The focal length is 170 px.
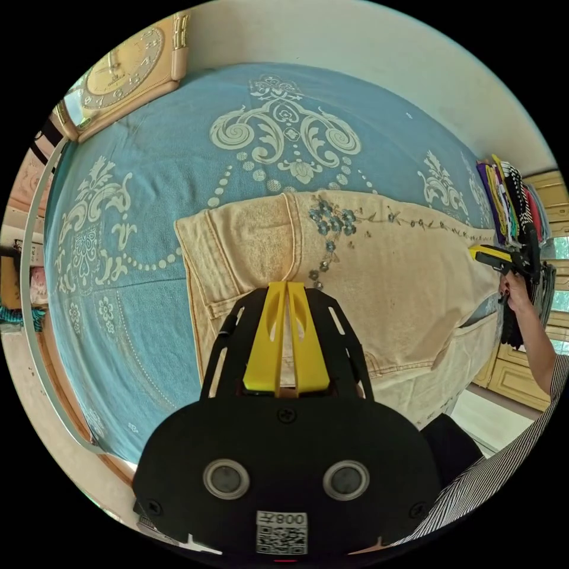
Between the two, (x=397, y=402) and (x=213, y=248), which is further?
(x=397, y=402)

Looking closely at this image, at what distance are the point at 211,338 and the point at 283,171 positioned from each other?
0.915 ft

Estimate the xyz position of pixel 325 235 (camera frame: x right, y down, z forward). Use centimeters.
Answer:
(5.6, -7.5, 22.3)

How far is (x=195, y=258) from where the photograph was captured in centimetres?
20.2

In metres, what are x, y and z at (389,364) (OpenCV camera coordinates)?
(0.182, 0.134, 0.243)

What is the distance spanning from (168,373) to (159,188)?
12.41 inches

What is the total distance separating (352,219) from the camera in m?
0.230

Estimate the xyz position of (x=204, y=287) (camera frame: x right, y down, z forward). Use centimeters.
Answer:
(-11.1, -0.2, 20.9)

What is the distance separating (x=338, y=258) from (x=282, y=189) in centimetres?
13.7

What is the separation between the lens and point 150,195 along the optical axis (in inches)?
7.88

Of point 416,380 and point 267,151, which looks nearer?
point 267,151

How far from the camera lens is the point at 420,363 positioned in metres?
0.227

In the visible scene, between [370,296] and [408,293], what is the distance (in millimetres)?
95

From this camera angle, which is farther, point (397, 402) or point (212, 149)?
point (397, 402)

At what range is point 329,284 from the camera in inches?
9.24

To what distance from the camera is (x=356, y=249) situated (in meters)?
0.238

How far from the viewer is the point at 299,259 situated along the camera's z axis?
0.223 m

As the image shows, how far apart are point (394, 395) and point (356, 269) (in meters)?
0.285

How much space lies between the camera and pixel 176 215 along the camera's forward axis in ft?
0.694

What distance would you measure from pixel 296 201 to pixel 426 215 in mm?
309

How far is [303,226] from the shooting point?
215 mm
